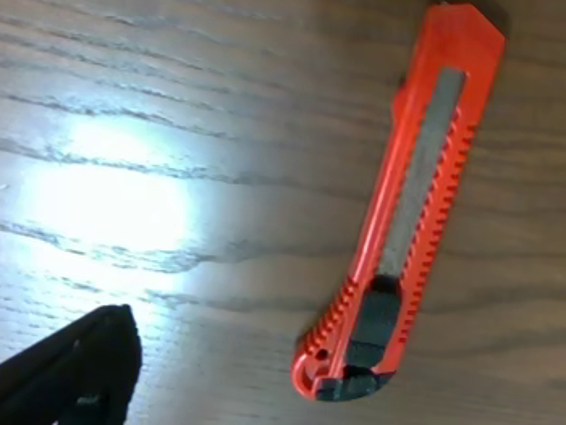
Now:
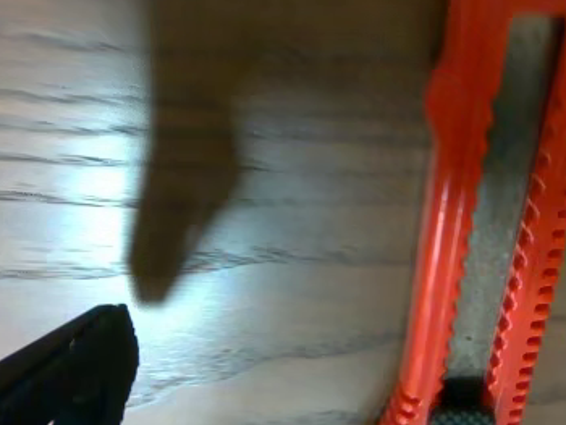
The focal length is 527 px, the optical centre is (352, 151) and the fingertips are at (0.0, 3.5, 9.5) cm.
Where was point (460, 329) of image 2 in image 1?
[389, 243]
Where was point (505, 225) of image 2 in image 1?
[423, 179]
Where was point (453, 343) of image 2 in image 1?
[384, 251]
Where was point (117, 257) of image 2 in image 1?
[195, 166]
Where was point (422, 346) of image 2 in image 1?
[365, 249]
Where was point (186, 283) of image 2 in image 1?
[229, 190]
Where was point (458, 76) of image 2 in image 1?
[410, 92]
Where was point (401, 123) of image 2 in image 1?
[378, 114]
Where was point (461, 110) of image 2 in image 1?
[409, 109]
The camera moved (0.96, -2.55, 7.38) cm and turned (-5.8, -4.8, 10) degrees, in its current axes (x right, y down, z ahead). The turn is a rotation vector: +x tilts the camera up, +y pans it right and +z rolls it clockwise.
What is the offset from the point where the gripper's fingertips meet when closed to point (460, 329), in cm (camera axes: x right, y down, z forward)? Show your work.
In image 1: (389, 243)
Lens distortion: small
Without the rotation = (389, 243) rotated by (5.8, 4.8, -10) degrees = (444, 178)
Shift in y = 178 - 329 = -151 px
Pixels from centre = 178 - 151 = 27 px
Depth = (focal length * move down - pixels from centre * move ahead) / shift = (527 * (-2.55) - 27 * 7.38) / (-151) = (-1343.85 - 199.26) / (-151) = -1543.11 / (-151) = 10.2 cm
Right of the camera = (x - centre x) * depth / focal length = (460 - 352) * 10.2 / 527 = 2.1 cm
Down from the camera = (y - centre y) * depth / focal length = (329 - 151) * 10.2 / 527 = 3.4 cm
From the fingertips = (right, down, depth) - fingertips = (2.1, 3.4, 10.2) - (0.0, 3.5, 9.5) = (2.1, -0.1, 0.7) cm
Between the fingers? maybe
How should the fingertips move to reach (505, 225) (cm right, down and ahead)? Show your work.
In image 1: (423, 179)
Lens distortion: small
Without the rotation = (423, 179) rotated by (5.8, 4.8, -10) degrees = (468, 109)
Shift in y = 109 - 225 = -116 px
Pixels from centre = 109 - 151 = -42 px
Depth = (focal length * move down - pixels from centre * move ahead) / shift = (527 * (-2.55) - (-42) * 7.38) / (-116) = (-1343.85 - (-309.96)) / (-116) = -1033.89 / (-116) = 8.9 cm
Right of the camera = (x - centre x) * depth / focal length = (505 - 352) * 8.9 / 527 = 2.6 cm
Down from the camera = (y - centre y) * depth / focal length = (225 - 151) * 8.9 / 527 = 1.2 cm
From the fingertips = (right, down, depth) - fingertips = (2.6, 1.2, 8.9) - (0.0, 3.5, 9.5) = (2.6, -2.3, -0.6) cm
Between the fingers? no
